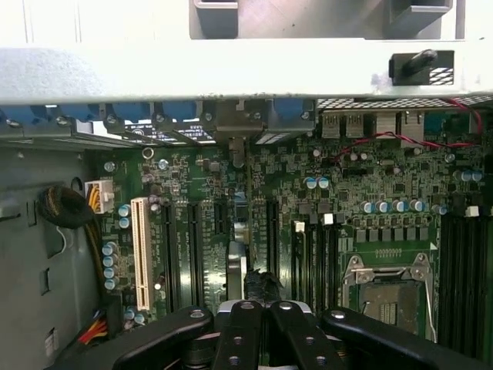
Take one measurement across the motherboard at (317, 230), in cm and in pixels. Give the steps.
Real span ≈ 31.1 cm
Opposite edges: (103, 234), (487, 228)
Span in pixels = √((487 − 103)² + (234 − 228)²) = 384 px
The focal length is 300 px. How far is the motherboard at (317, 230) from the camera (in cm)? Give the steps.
Depth = focal length × real span / span in pixels = 300 × 31.1 / 384 = 24.3 cm
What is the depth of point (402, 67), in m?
0.088
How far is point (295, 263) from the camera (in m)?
0.245
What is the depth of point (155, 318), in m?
0.245
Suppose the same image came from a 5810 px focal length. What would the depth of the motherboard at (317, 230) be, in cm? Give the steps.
Depth = focal length × real span / span in pixels = 5810 × 31.1 / 384 = 470.5 cm
